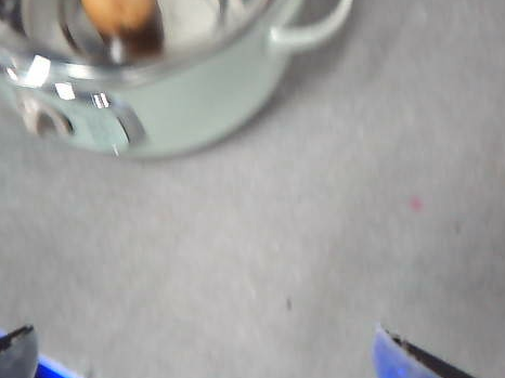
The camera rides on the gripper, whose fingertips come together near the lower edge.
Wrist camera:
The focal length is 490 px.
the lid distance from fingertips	345 mm
